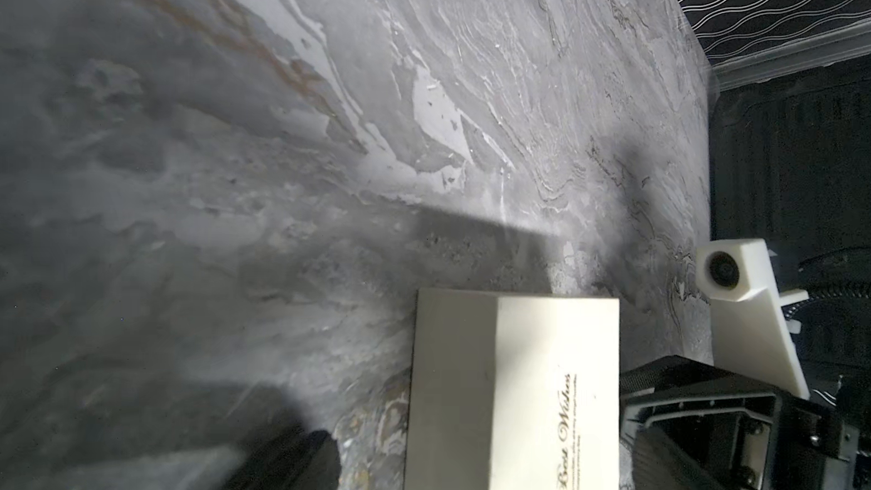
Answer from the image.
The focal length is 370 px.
As far as I can tell, the box @ x=510, y=432 is 11 centimetres from the camera.
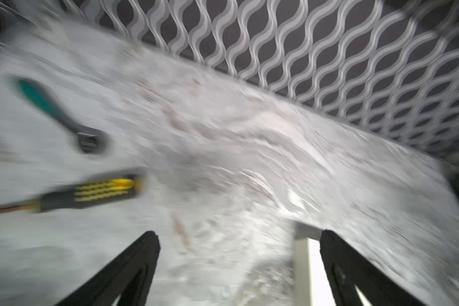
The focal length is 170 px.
As far as I can tell, the black-and-yellow screwdriver @ x=99, y=189 is 19 centimetres from the camera.
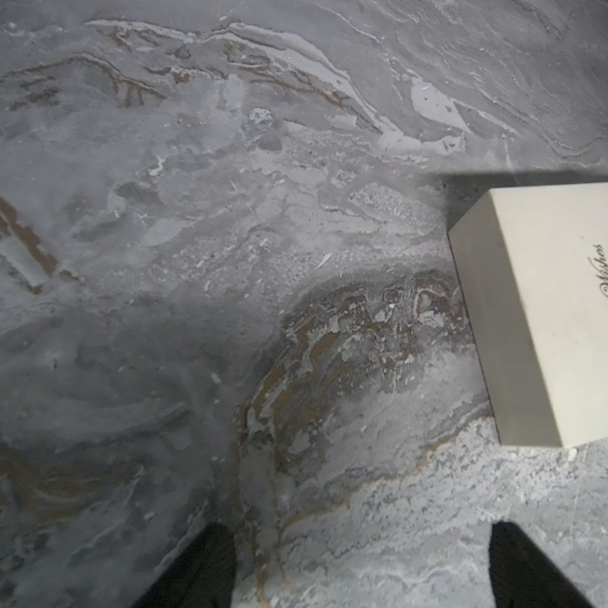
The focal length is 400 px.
As far as I can tell, the sleeve @ x=582, y=306 is 15 centimetres from the camera.
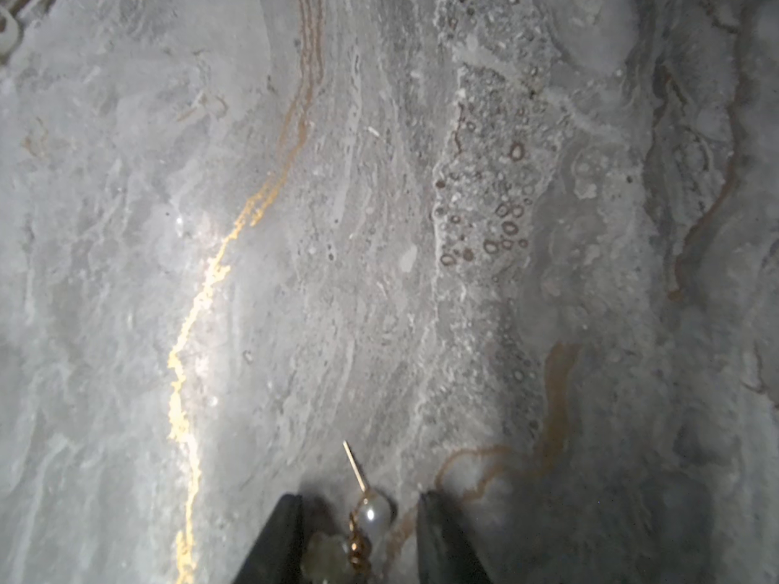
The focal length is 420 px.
As far as I can tell, the pearl earring @ x=370, y=513 is 10 centimetres from the camera.
